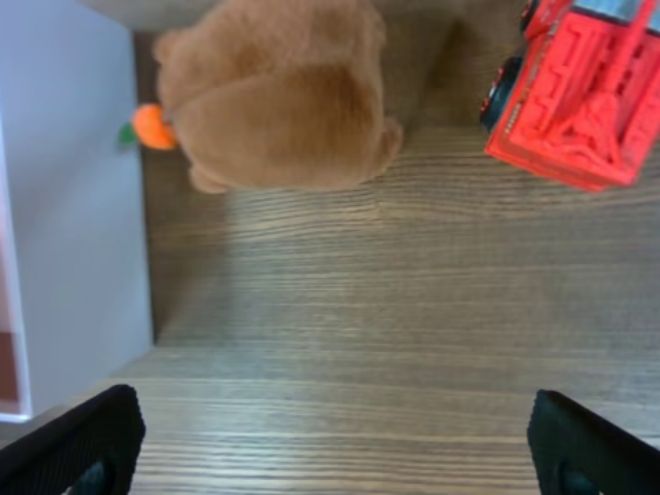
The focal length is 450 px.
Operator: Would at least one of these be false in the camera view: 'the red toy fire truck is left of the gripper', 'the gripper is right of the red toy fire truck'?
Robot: Yes
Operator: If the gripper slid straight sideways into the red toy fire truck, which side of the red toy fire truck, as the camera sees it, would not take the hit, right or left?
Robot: Right
